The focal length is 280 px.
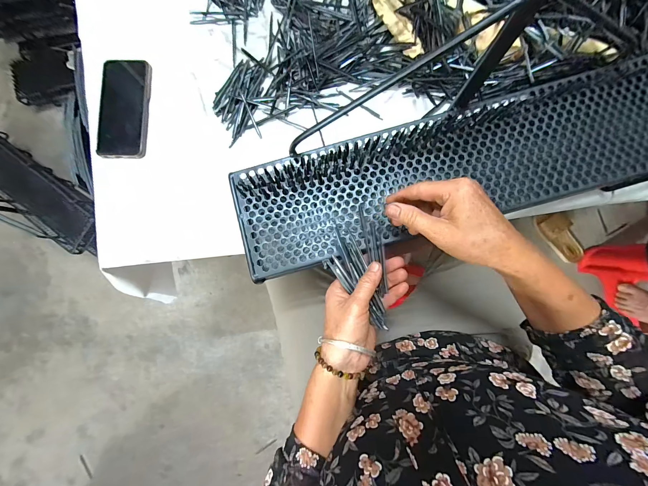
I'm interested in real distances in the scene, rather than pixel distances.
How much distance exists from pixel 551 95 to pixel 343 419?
1.762 feet

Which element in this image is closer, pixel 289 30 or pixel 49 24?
pixel 289 30

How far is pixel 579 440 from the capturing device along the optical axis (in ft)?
0.598

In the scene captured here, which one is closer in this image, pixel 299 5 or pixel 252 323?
pixel 299 5

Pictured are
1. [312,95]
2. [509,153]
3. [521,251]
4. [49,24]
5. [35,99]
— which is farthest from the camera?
[35,99]

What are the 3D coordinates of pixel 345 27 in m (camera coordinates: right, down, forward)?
(0.034, -0.345, 0.443)

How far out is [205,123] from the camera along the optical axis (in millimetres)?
450

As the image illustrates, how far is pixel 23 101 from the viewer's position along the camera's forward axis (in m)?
1.131

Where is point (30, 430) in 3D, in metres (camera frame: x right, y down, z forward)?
(-1.131, 0.721, 1.064)

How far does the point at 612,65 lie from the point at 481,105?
7.40 inches

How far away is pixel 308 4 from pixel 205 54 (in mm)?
187

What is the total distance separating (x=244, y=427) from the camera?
101.6 centimetres

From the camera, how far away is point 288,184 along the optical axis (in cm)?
35.1

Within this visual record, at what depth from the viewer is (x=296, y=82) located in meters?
0.442

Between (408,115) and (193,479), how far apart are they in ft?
4.495

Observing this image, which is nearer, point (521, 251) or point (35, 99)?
point (521, 251)

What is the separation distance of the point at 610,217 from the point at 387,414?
1.305 meters

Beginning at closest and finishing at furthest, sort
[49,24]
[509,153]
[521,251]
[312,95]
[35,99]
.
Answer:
[521,251] → [509,153] → [312,95] → [49,24] → [35,99]

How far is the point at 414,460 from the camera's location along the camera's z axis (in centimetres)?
20.6

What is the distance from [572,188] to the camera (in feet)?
1.098

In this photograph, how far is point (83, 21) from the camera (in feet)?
1.550

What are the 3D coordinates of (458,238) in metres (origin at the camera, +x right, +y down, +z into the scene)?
(0.124, -0.004, 0.256)

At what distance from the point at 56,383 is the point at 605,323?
158.1cm
